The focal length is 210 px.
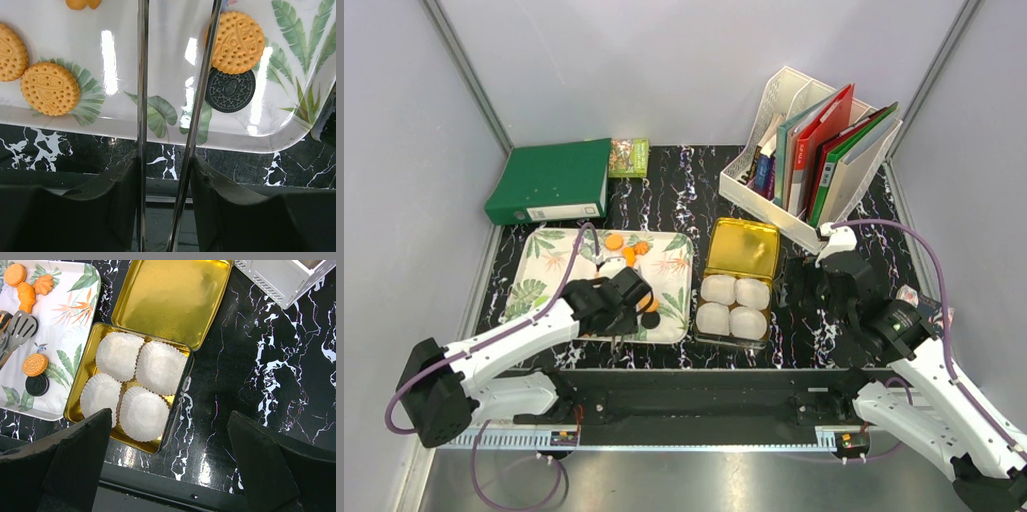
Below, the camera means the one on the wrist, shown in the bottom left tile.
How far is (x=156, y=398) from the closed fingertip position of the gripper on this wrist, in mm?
186

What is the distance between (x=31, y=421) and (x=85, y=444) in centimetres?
37.9

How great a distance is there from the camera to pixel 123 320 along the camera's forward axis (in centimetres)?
37.8

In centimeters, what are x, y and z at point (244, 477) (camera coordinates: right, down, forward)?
(4.2, 5.0, 11.5)

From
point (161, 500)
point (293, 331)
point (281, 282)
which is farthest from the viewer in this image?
point (161, 500)

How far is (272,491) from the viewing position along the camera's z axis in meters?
0.083

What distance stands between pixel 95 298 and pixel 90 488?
36.5 cm

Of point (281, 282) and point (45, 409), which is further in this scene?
point (45, 409)

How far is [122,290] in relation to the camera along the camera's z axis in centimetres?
37.2

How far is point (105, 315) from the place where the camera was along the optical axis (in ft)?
1.278

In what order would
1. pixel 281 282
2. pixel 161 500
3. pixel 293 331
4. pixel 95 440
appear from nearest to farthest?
pixel 95 440 → pixel 281 282 → pixel 293 331 → pixel 161 500

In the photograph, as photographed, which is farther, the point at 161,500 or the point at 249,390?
the point at 161,500

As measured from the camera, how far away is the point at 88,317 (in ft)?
1.284

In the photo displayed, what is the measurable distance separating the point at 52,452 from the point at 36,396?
376 millimetres

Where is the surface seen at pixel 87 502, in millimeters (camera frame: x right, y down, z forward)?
(-44, 60, 107)

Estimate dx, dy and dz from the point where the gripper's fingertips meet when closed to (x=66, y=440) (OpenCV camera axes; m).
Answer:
(-0.043, 0.003, -0.061)

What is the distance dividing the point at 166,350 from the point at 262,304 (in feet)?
0.568

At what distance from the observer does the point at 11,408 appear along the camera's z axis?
395mm

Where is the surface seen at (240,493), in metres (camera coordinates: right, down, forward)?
(0.108, 0.161, 0.313)

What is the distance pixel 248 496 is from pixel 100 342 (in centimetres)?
33.4

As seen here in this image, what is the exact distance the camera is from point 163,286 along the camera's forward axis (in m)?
0.368

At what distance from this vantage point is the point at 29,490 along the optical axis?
0.064 metres

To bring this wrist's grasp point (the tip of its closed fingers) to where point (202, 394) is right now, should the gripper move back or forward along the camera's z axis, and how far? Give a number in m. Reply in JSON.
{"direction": "forward", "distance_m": 0.189}

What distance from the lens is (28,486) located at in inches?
2.50

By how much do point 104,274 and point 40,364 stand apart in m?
0.212

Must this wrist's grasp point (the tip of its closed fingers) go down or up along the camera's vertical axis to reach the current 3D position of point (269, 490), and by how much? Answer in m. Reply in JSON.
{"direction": "down", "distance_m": 0.024}

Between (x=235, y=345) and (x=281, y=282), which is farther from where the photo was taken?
(x=235, y=345)
